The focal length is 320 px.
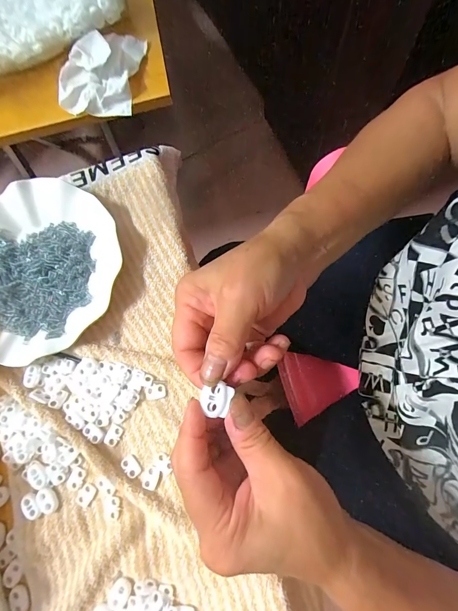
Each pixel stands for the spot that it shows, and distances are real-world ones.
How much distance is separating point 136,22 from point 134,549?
59.6cm

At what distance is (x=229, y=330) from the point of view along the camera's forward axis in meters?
0.18

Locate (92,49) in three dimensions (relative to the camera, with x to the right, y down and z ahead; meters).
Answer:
(-0.157, -0.296, 0.365)

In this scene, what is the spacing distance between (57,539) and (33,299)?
0.719ft

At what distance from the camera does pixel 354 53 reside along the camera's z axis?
426 millimetres

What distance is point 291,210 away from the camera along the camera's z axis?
22.0 centimetres

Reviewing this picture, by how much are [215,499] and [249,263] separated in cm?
12.8

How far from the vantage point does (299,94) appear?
57.4 centimetres

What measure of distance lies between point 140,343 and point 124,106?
28.3 centimetres

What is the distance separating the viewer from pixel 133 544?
0.27 meters

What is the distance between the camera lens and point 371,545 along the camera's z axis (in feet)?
0.62

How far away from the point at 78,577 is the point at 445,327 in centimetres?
34.9

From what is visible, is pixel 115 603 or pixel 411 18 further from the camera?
pixel 411 18

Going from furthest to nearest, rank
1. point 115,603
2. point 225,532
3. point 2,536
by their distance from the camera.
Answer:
1. point 2,536
2. point 115,603
3. point 225,532

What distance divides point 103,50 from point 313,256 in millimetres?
350

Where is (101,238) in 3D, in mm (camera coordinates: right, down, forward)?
(-132, -69, 325)

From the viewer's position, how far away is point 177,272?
320 millimetres

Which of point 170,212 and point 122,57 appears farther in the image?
point 122,57

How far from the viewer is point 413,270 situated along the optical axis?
25.6cm

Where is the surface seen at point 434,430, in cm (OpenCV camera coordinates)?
(16.7, 10.1, 25.6)

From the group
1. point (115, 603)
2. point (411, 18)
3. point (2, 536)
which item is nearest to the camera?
point (115, 603)

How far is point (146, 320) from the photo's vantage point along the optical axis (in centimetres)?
31.3
